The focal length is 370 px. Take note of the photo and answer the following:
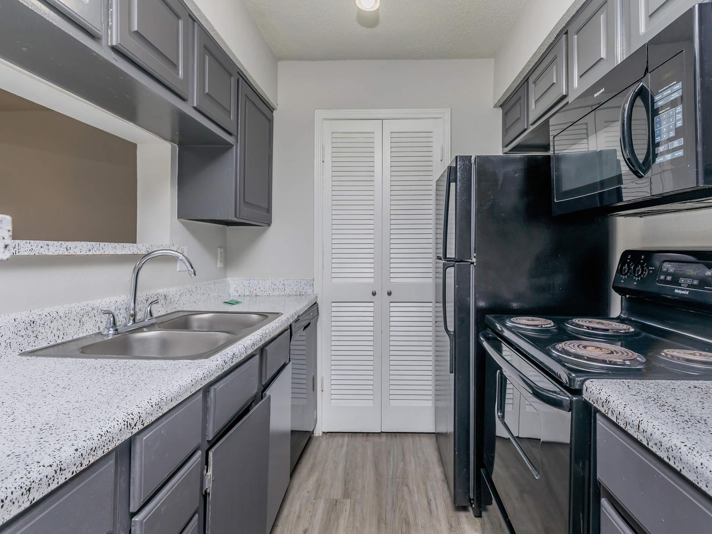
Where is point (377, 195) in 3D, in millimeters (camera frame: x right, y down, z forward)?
(146, -480, 2466)

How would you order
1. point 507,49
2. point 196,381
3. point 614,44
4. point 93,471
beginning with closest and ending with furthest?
point 93,471 → point 196,381 → point 614,44 → point 507,49

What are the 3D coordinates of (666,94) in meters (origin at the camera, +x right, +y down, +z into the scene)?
(0.73, -0.40, 0.85)

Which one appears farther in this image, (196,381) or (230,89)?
(230,89)

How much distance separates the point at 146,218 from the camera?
6.08 feet

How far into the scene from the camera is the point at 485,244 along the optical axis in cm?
160

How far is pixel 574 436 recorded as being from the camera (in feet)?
2.66

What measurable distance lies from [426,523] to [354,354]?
1.07 meters

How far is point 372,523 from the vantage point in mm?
1636

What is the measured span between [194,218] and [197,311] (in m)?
0.50

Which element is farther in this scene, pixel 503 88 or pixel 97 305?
pixel 503 88

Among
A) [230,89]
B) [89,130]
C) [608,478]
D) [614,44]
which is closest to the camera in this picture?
[608,478]

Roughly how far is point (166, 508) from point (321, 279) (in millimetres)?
1769

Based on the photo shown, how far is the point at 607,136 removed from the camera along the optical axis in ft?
3.49

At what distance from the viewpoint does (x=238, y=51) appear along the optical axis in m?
1.86

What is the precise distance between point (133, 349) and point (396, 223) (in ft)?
5.44

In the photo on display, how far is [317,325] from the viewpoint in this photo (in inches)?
98.6

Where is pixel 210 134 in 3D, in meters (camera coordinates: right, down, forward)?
(-0.67, -0.61, 1.73)

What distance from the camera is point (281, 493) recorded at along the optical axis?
164 centimetres

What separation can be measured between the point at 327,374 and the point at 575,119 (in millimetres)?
2003

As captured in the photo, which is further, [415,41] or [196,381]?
[415,41]

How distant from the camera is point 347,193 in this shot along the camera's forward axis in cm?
249

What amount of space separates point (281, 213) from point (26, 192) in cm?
147
